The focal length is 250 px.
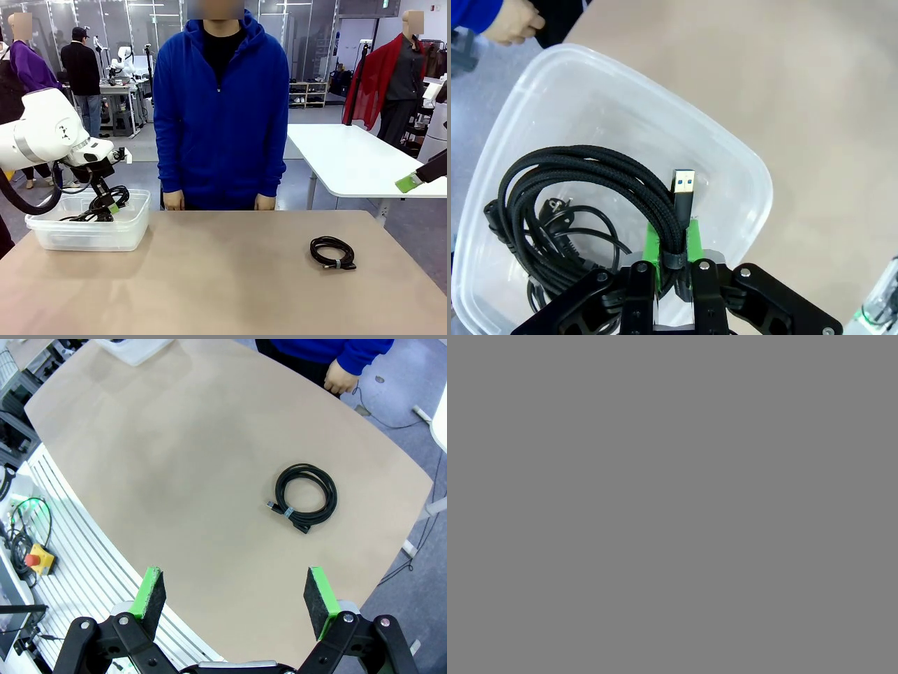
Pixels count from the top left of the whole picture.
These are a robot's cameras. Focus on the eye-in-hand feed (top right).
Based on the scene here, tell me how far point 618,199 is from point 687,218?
0.516 ft

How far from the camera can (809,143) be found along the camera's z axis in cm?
27.9

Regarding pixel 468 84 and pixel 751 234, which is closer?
pixel 751 234

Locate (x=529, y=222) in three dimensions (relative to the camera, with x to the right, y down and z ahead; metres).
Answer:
(-0.099, 0.034, 0.154)

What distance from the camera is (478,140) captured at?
116.4 cm

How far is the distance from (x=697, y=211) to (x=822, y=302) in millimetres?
254

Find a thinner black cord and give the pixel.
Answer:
(563, 213)

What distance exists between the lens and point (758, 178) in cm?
17.0

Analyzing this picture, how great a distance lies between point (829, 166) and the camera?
0.927ft

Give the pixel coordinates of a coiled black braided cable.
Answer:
[591,174]

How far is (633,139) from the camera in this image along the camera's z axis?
0.884ft

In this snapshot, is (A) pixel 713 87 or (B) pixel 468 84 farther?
(B) pixel 468 84

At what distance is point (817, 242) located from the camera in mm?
294

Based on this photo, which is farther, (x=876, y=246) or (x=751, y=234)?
(x=876, y=246)

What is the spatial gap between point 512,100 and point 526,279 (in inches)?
9.71

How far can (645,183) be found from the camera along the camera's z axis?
0.125 m

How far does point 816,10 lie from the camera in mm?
258

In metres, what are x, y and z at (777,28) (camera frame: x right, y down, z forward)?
(0.131, -0.183, 0.263)

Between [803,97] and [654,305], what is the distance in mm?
289
